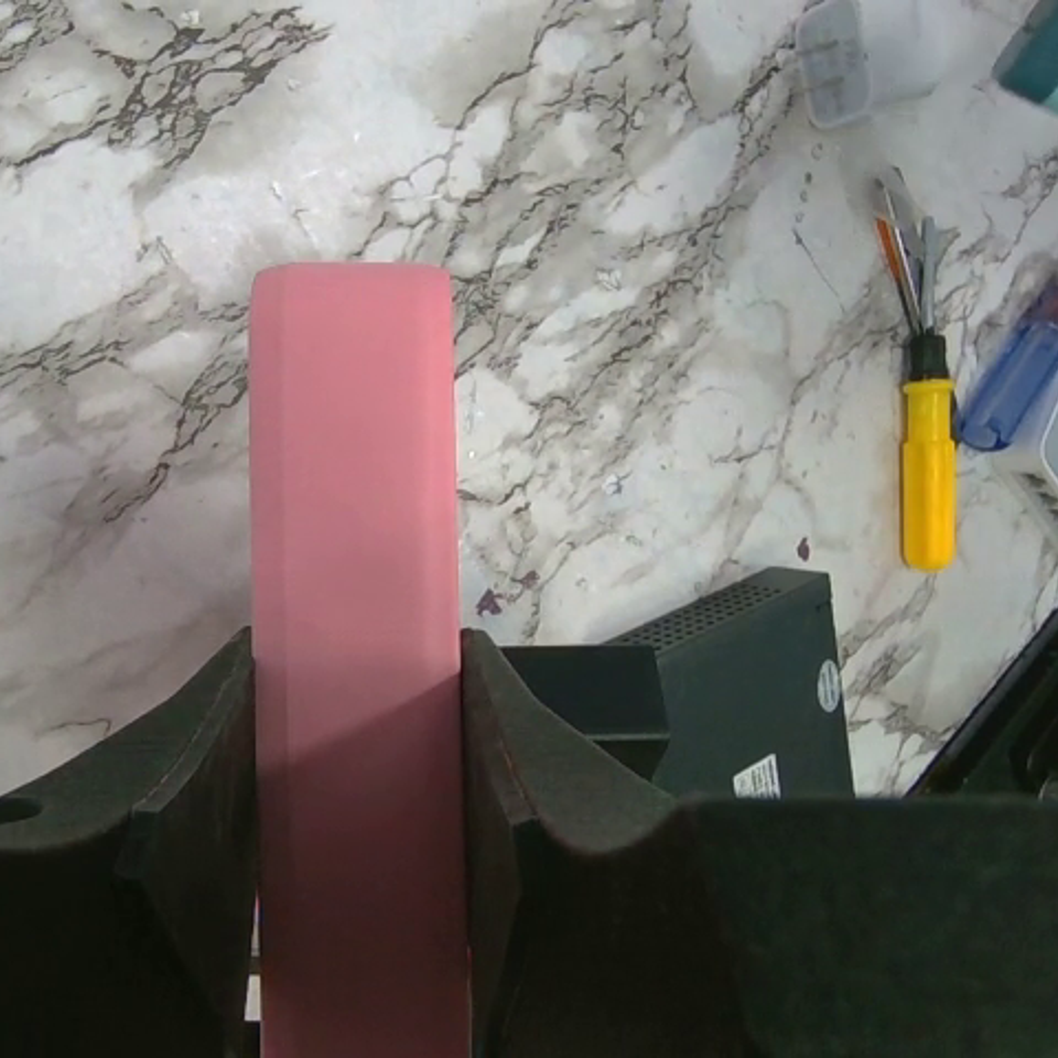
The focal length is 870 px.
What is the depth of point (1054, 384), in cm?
39.3
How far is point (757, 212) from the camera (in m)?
0.320
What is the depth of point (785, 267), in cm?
32.9
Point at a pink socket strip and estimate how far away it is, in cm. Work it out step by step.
Location: (364, 975)
Opposite edges: (257, 663), (457, 659)
Size in pixels = sqrt((457 - 257)^2 + (663 - 659)^2) = 200 px
Physical size: about 2.8 cm
Depth = focal length * physical size / size in pixels = 870 * 2.8 / 200 = 12.2 cm
